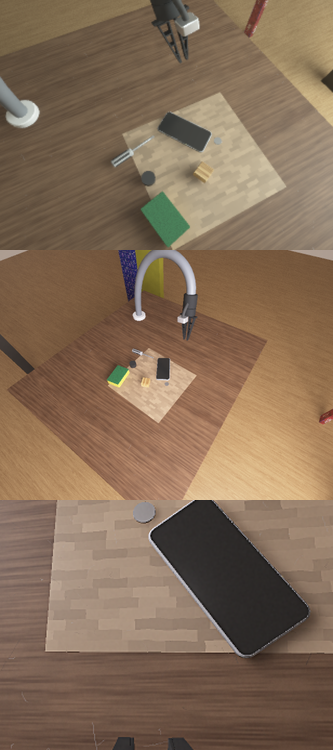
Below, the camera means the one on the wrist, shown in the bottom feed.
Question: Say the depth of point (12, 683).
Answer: about 288 mm

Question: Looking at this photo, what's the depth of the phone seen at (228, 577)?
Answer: about 287 mm

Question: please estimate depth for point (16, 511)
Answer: about 323 mm

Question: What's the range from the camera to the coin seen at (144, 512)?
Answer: about 311 mm

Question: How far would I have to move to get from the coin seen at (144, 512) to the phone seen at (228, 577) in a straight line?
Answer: about 111 mm

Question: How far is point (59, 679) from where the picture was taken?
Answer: about 287 mm

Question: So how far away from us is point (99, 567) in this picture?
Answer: about 304 mm

